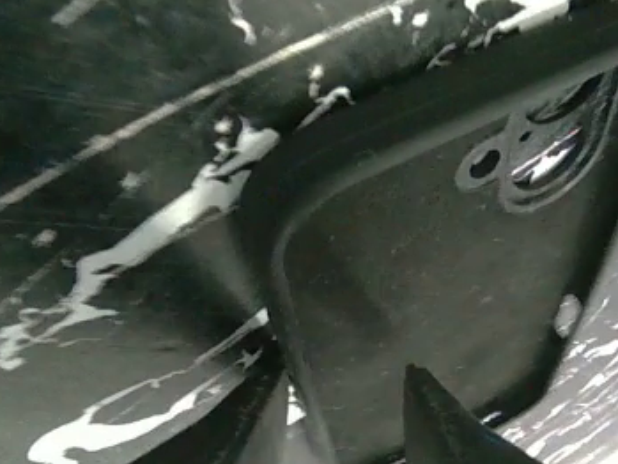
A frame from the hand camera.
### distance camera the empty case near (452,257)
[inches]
The depth is 5.4 in.

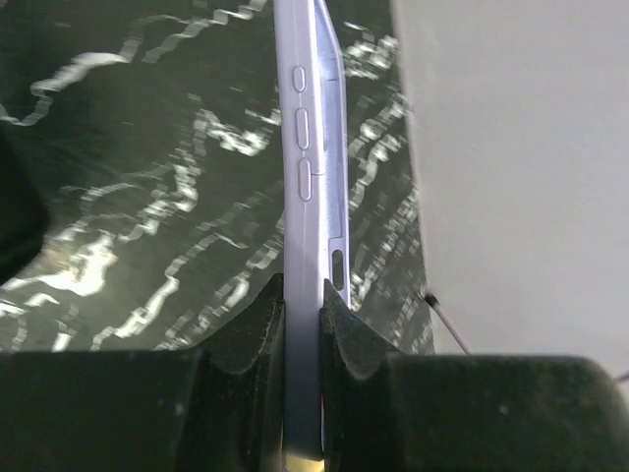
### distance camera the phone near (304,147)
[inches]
The depth is 4.4 in.

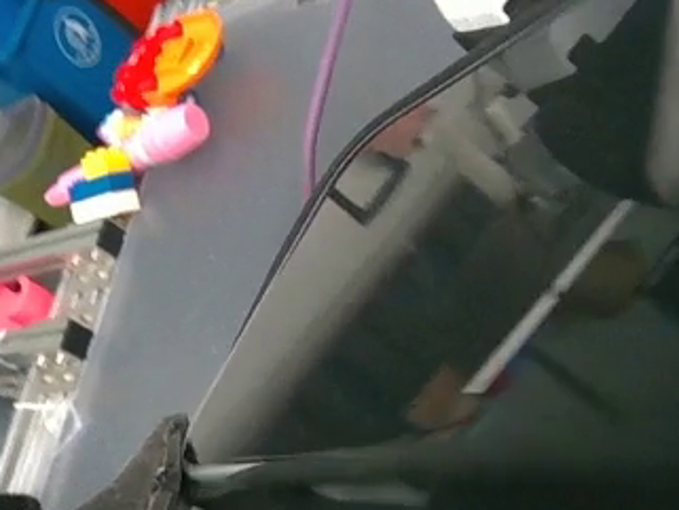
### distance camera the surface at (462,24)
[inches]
The depth is 16.8 in.

